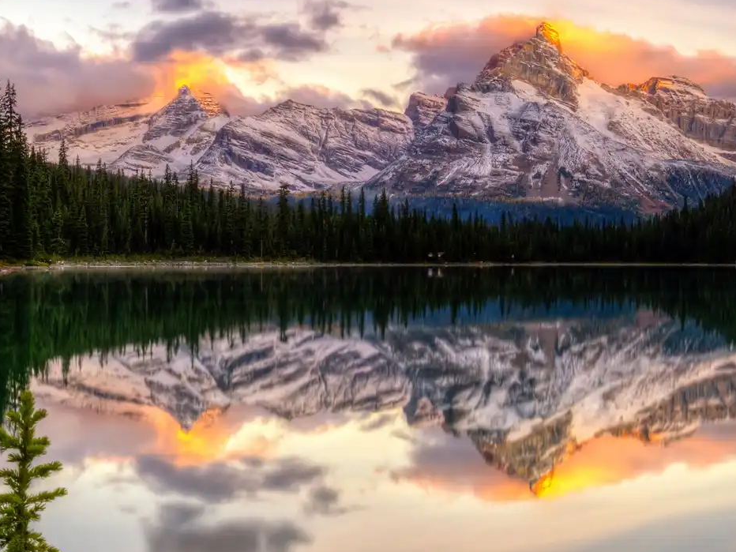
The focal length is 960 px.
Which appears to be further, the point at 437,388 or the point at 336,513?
the point at 437,388

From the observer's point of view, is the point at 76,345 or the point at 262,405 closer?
the point at 262,405

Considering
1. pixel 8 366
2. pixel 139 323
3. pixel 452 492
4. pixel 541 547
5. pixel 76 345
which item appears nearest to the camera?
pixel 541 547

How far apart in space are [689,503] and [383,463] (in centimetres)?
659

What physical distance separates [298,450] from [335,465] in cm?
189

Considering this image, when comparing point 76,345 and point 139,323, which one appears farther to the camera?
point 139,323

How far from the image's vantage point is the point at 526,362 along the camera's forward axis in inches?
1714

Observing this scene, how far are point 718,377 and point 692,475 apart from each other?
17.0m

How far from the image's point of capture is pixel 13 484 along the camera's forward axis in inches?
311

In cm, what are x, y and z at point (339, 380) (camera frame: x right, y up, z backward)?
(-111, -395, -3610)

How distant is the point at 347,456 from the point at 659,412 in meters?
11.9

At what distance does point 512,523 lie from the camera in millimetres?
16406

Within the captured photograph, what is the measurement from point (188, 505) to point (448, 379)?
21328 mm

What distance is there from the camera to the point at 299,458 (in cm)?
2214

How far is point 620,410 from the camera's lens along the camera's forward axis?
3070 centimetres

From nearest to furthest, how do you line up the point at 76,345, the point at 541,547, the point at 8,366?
the point at 541,547, the point at 8,366, the point at 76,345

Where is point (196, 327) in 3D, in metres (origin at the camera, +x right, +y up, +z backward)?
(-9.78, -2.93, -54.12)

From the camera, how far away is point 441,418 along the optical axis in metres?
28.8

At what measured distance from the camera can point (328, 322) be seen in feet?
197

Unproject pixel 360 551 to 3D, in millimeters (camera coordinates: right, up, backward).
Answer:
(-120, -4267, -14662)

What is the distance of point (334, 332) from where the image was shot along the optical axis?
176 feet

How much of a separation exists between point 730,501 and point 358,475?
7.47m

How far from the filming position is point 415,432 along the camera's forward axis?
85.7ft
